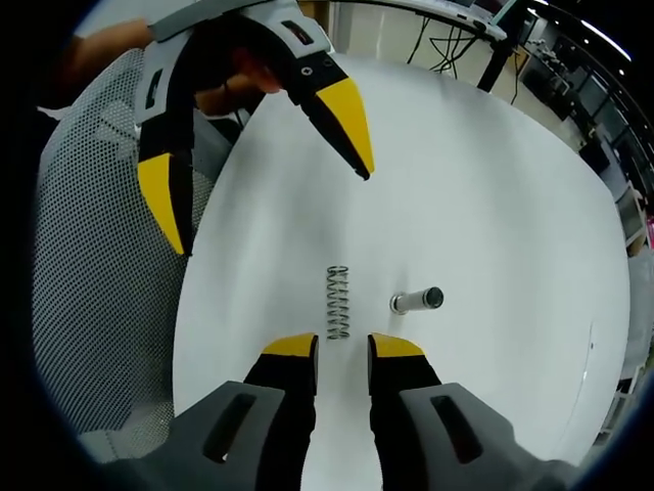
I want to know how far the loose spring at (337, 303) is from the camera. 15.0 cm
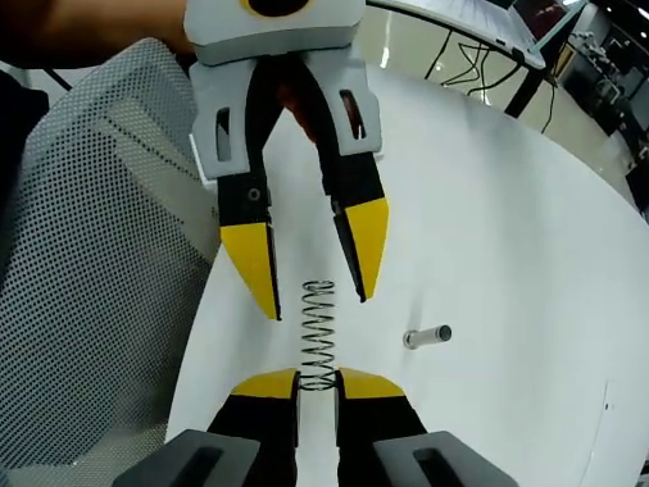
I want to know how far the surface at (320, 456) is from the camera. 16.5 cm
